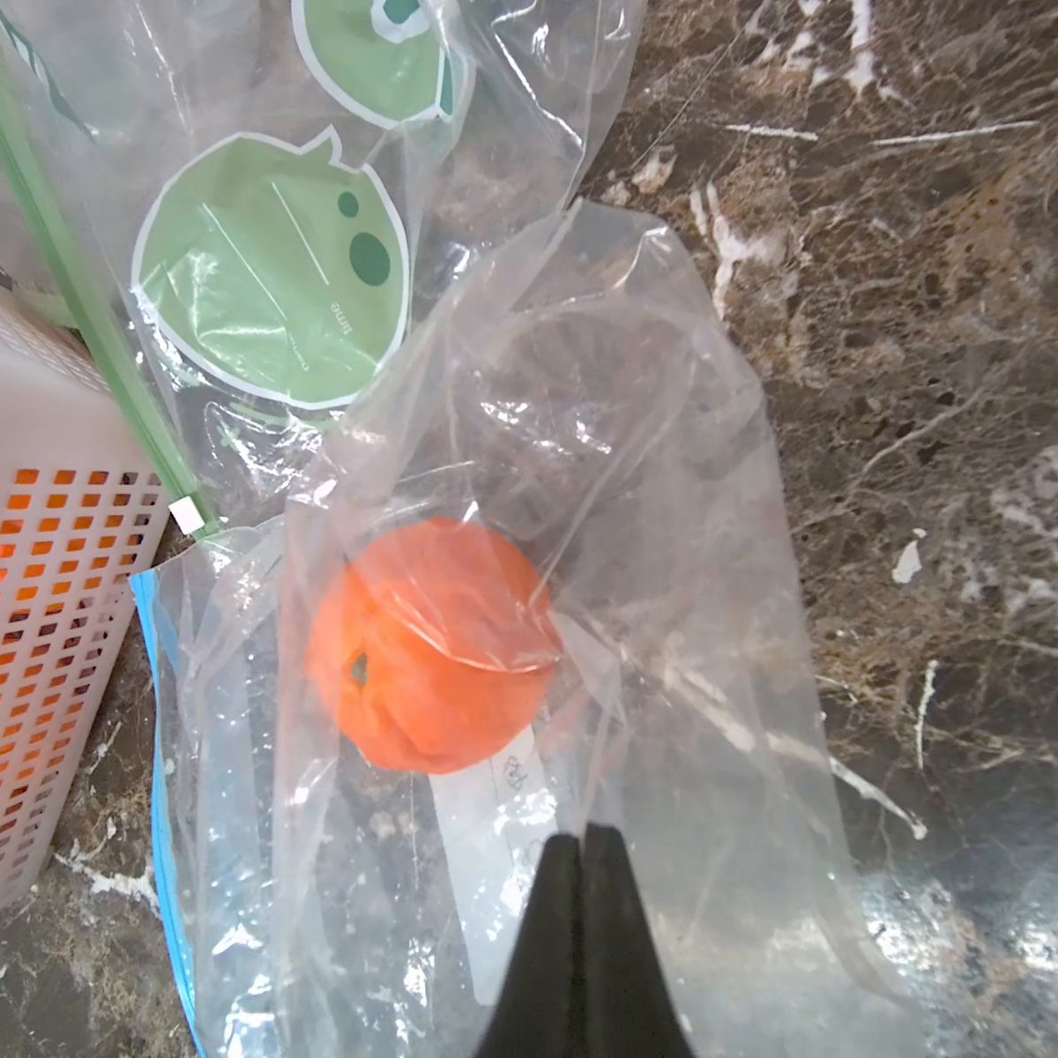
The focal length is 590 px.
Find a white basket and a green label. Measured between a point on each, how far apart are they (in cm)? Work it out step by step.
White basket: pixel (42, 504), depth: about 23.9 cm
Green label: pixel (271, 255), depth: about 21.8 cm
Offset in the image plane: about 13.5 cm
Depth offset = 23.9 - 21.8 = 2.1 cm
Total distance = sqrt(offset in the image plane^2 + depth offset^2) = sqrt(13.5^2 + 2.1^2) = 13.7 cm
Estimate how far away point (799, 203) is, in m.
0.184
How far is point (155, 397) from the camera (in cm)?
24.8
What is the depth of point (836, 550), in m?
0.173
